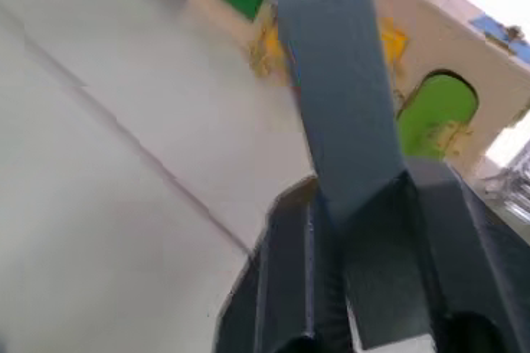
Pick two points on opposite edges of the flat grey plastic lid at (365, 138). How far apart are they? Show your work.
True span ≈ 1.4 cm
Edge pixels: (309, 149), (397, 133)
Span in pixels = √((397 - 309)² + (149 - 133)²) = 89 px
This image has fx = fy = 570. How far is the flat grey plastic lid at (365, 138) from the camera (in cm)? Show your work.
Depth = focal length × true span / span in pixels = 570 × 1.4 / 89 = 9.0 cm
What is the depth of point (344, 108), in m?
0.085
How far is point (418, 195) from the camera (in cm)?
8.1
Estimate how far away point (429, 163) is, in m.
0.090
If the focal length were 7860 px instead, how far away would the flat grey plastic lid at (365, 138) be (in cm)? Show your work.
Depth = focal length × true span / span in pixels = 7860 × 1.4 / 89 = 123.6 cm
